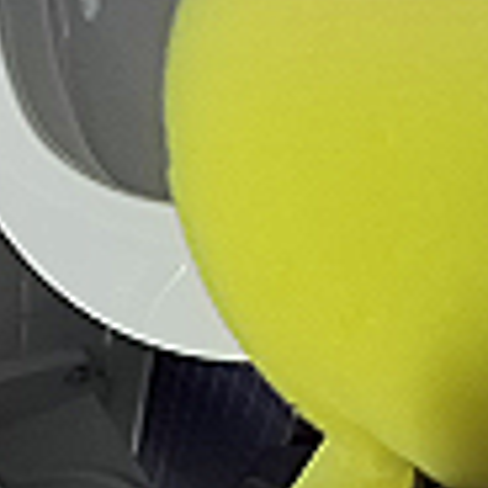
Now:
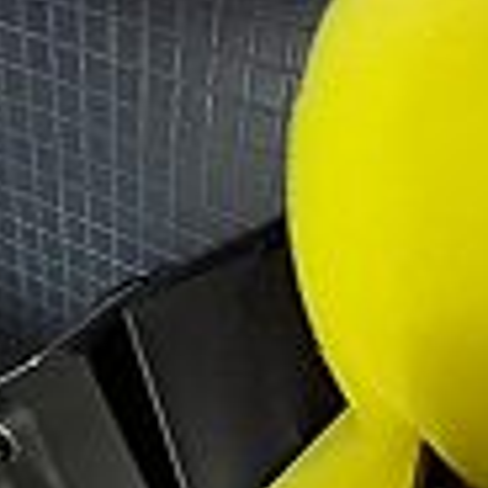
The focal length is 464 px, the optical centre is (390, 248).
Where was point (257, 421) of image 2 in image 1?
out of view
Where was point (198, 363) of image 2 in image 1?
out of view
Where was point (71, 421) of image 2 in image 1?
out of view
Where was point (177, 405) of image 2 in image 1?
out of view
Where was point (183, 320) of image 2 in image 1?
out of view
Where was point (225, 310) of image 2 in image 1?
out of view
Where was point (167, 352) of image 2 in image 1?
out of view
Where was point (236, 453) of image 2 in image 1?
out of view
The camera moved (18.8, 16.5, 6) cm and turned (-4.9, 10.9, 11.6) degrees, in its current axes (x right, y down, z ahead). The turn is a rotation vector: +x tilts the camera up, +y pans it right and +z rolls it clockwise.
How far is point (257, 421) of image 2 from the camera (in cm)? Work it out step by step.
Same point in image 1: out of view, so can't triangulate
Depth by eye ≈ 38.8 cm
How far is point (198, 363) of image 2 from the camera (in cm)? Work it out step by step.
Same point in image 1: out of view, so can't triangulate
Depth by eye ≈ 41.0 cm
